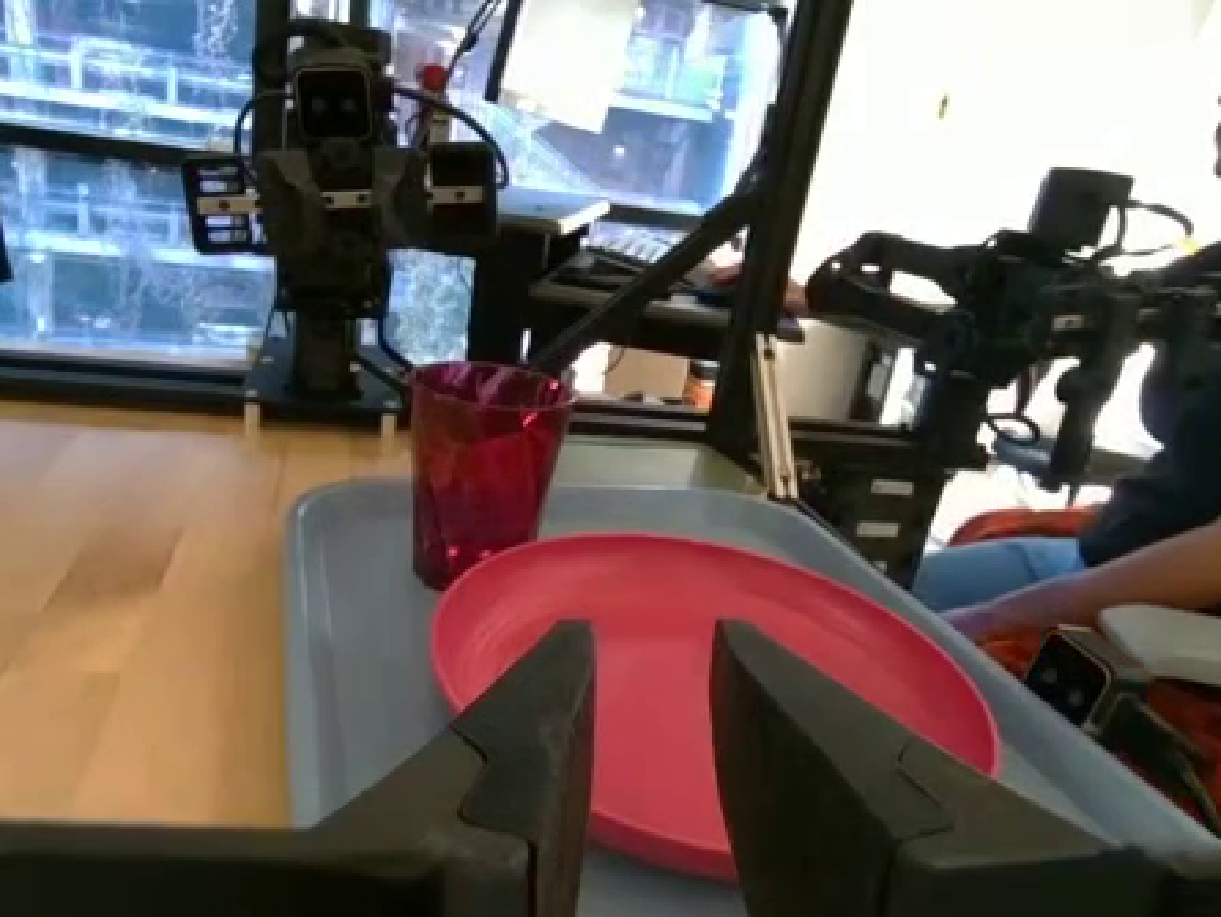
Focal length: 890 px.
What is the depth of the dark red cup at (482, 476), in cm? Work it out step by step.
True size ≈ 7.1 cm
Edges: (414, 476), (551, 476)
Apparent size = 551 − 414 = 137 px
Depth = focal length × true size / apparent size = 890 × 7.1 / 137 = 46.1 cm
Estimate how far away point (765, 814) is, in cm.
8.1
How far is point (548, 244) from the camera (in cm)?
115.9
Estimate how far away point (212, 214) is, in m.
0.55
